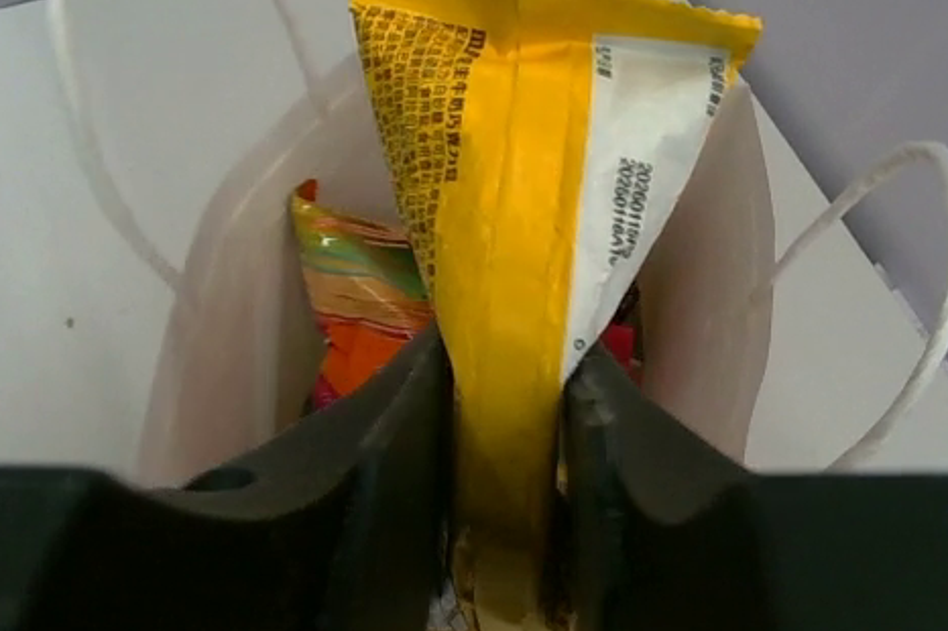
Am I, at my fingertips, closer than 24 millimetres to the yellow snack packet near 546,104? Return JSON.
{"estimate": false}
